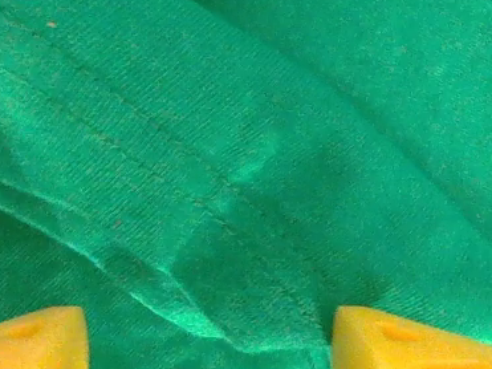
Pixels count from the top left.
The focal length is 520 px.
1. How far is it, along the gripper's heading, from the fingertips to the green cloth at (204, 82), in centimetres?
1.9 cm
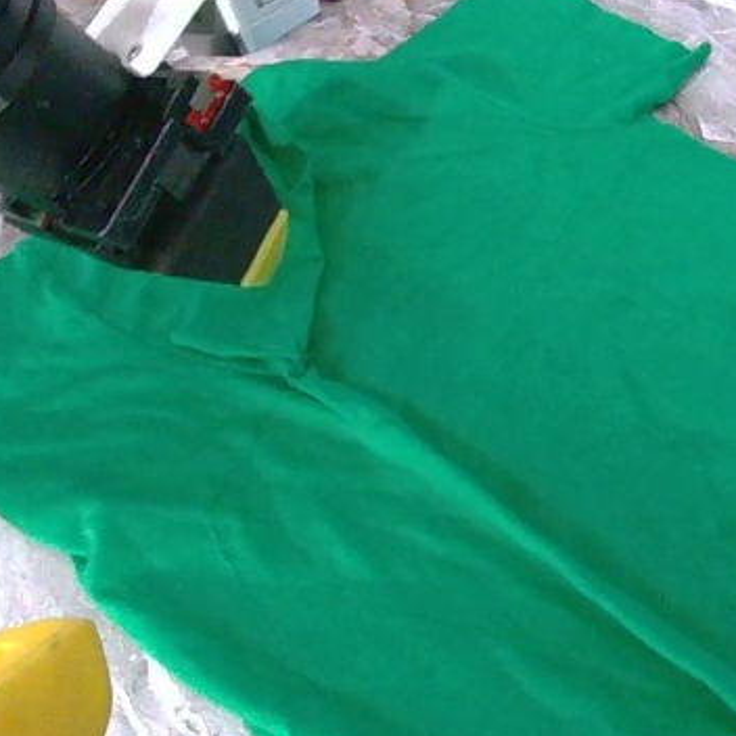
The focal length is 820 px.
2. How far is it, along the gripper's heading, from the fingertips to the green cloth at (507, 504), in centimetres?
17.7 cm
